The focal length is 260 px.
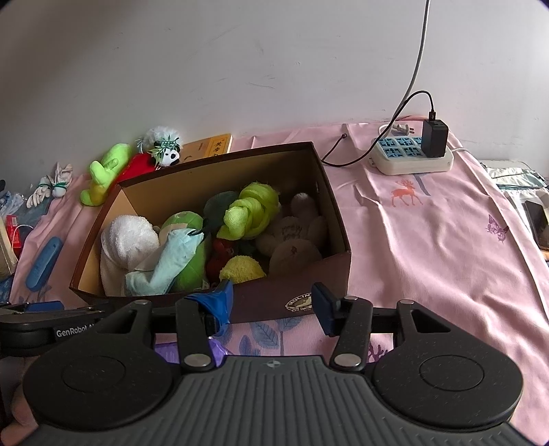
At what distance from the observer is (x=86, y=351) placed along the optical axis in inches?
1.93

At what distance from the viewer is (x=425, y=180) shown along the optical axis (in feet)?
1.35

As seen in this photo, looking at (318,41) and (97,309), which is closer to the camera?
(97,309)

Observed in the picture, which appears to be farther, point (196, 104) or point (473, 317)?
point (196, 104)

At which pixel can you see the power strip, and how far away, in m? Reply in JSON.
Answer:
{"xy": [412, 156], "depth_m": 0.417}

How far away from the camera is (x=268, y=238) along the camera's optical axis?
0.33 m

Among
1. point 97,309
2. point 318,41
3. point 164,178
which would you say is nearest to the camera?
point 97,309

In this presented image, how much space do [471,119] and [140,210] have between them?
88.7cm

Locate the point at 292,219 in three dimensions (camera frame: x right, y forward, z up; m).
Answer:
(0.023, 0.342, 0.007)

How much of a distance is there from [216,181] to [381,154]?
0.30m

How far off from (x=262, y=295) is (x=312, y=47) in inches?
20.39

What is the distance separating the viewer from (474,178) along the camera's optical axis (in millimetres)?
393

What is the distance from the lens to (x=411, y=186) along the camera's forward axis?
410 mm

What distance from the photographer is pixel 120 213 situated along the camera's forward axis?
359 millimetres

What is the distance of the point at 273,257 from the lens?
0.30 m

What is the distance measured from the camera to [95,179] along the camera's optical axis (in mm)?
480

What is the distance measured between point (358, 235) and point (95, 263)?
14.64 inches

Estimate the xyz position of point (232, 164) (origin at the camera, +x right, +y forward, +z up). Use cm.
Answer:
(-6.3, 36.3, 8.6)
